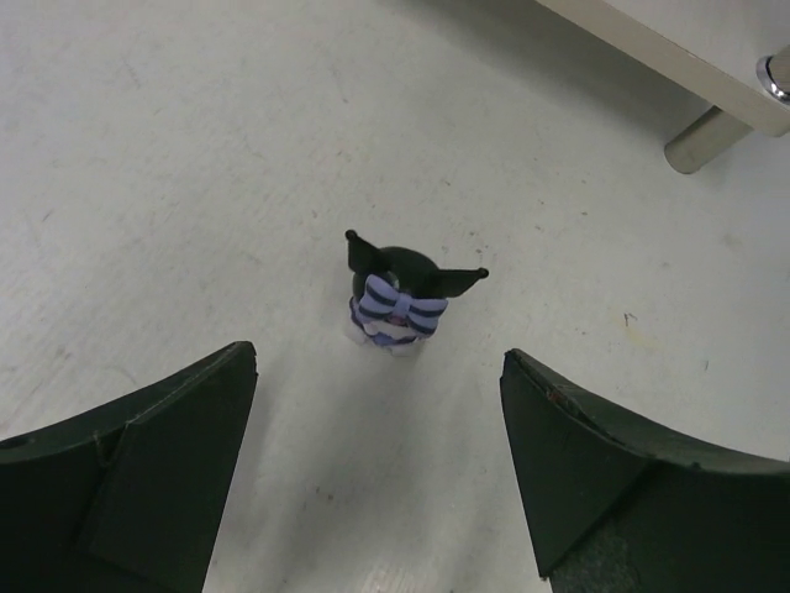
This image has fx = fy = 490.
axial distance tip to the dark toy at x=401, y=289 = 3 centimeters.
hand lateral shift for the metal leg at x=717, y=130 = 18 centimeters right.
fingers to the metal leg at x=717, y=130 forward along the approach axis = 17 centimeters.
